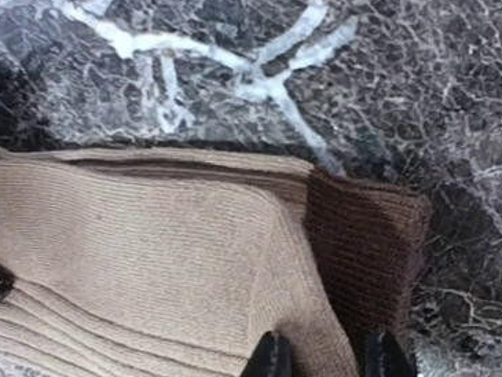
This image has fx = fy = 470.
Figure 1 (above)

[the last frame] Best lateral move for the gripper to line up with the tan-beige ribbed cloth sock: left.
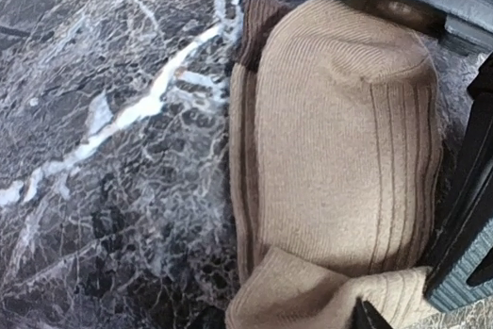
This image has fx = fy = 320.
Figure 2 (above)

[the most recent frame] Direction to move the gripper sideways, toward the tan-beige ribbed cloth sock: right.
